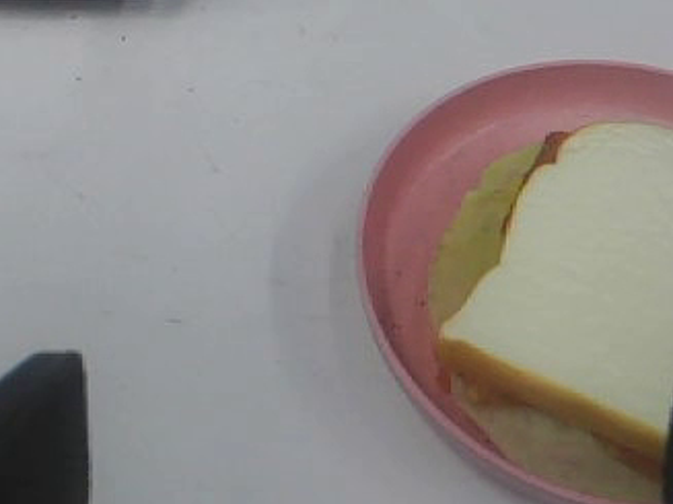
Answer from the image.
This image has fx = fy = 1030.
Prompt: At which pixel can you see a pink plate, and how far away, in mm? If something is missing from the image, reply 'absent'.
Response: 412,186, 439 millimeters

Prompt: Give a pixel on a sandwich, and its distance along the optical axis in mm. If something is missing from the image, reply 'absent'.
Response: 626,278, 365 millimeters

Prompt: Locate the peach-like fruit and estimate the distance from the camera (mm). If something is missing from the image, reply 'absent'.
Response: absent

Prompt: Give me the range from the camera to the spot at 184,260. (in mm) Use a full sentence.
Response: From the lens, the spot at 184,260 is about 439 millimeters away.

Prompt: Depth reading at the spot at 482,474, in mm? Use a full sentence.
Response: The z-distance from the camera to the spot at 482,474 is 378 millimeters.

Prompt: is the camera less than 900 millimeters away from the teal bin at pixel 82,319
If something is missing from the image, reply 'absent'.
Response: absent

